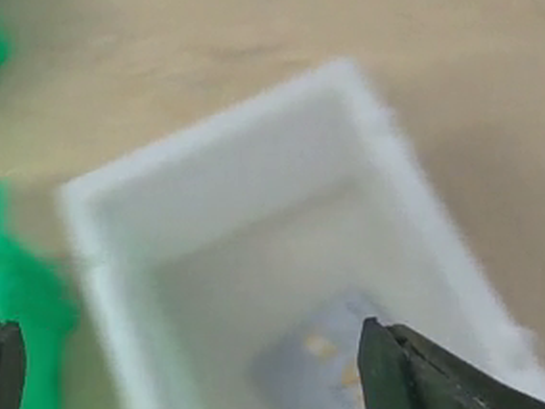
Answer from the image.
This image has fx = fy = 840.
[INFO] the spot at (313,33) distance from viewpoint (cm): 40.9
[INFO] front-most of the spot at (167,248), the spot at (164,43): spot at (167,248)
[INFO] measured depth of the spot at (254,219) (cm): 34.8
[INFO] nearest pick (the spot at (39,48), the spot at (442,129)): spot at (442,129)
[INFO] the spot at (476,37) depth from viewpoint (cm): 39.0
